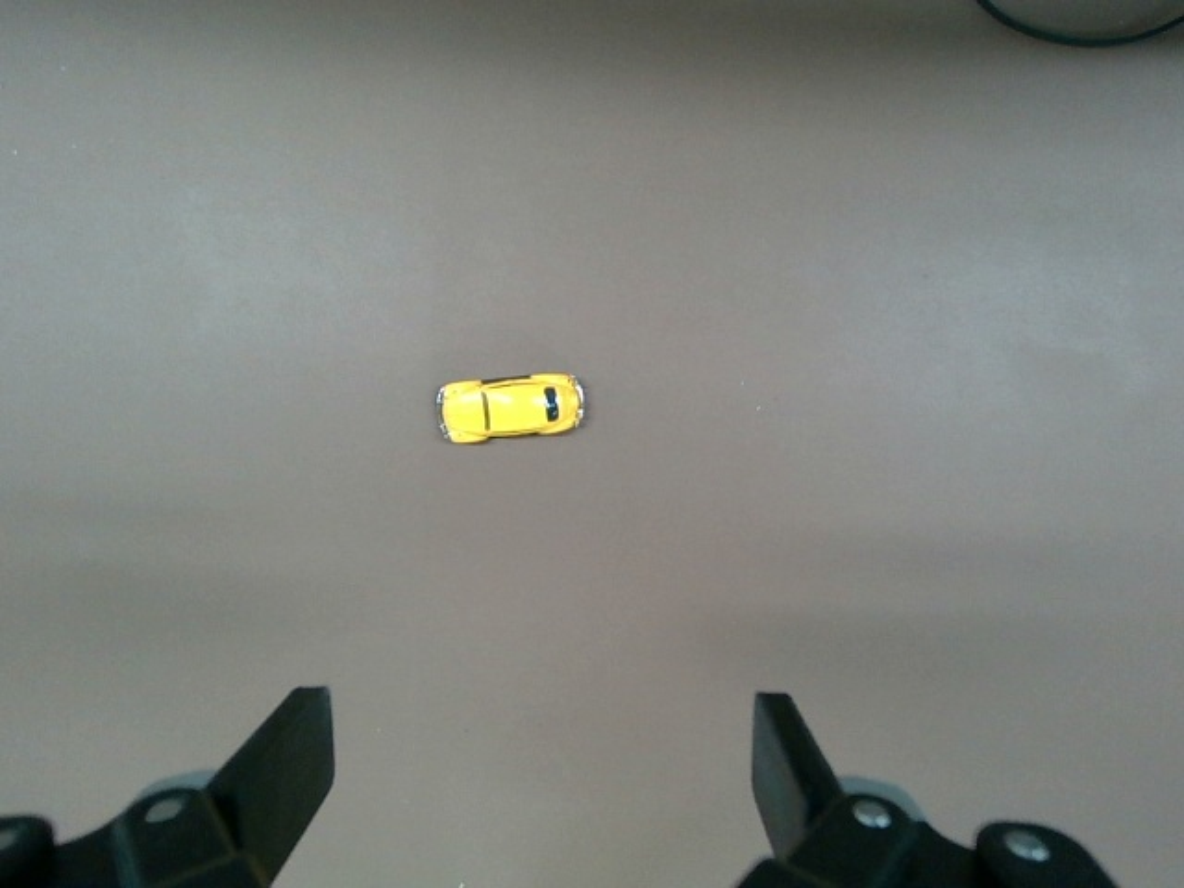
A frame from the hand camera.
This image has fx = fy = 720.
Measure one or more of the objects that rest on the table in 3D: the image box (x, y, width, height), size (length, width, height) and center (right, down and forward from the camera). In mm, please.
- yellow toy car: [437, 374, 148, 70]; [109, 46, 31]; [-62, -28, 552] mm

